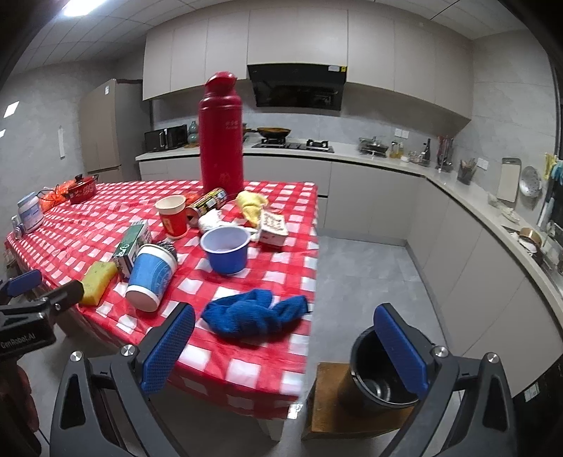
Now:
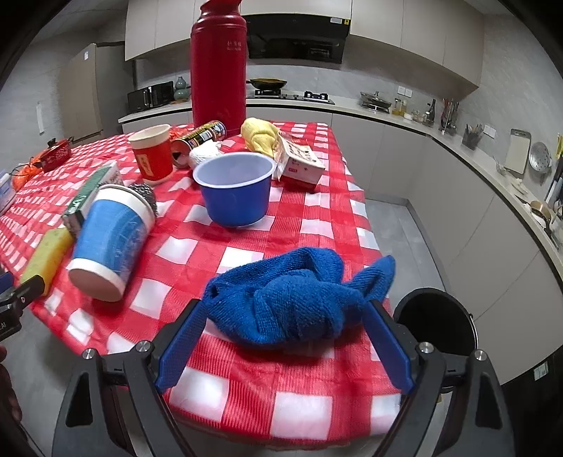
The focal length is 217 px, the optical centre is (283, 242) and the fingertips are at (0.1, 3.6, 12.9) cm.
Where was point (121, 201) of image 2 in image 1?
[157, 255]
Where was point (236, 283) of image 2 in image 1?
[219, 304]
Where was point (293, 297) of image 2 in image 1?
[241, 311]
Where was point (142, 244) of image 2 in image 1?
[169, 281]
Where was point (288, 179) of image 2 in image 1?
[262, 243]
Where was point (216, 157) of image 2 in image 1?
[216, 227]
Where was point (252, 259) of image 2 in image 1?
[232, 294]
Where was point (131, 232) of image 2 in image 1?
[164, 274]
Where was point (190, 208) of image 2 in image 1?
[199, 260]
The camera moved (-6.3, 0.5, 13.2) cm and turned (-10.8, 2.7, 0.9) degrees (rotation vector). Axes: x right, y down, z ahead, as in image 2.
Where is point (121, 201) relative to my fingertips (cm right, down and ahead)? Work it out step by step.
In image 1: (157, 255)
Lens distortion: too large to triangulate
Depth ~ 14.2 cm
Right of the camera ~ -13.6 cm
Down from the camera ~ -3.4 cm
Offset = (right, down, depth) - fingertips = (-13.6, -3.4, 14.2) - (0.1, 3.6, 12.9) = (-13.7, -7.0, 1.3) cm
If I closed now, would that point be between the fingertips? no
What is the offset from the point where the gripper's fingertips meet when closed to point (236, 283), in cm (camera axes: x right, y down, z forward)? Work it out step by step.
In image 1: (219, 304)
Lens distortion: too large to triangulate
Depth ~ 13.7 cm
Right of the camera = (x - centre x) * depth / focal length = (236 - 283) * 13.7 / 217 = -3.0 cm
Down from the camera = (y - centre y) * depth / focal length = (283 - 242) * 13.7 / 217 = 2.6 cm
Offset = (right, down, depth) - fingertips = (-3.0, 2.6, 13.7) - (0.1, 3.6, 12.9) = (-3.1, -1.0, 0.8) cm
If I closed now, would that point be between the fingertips? maybe
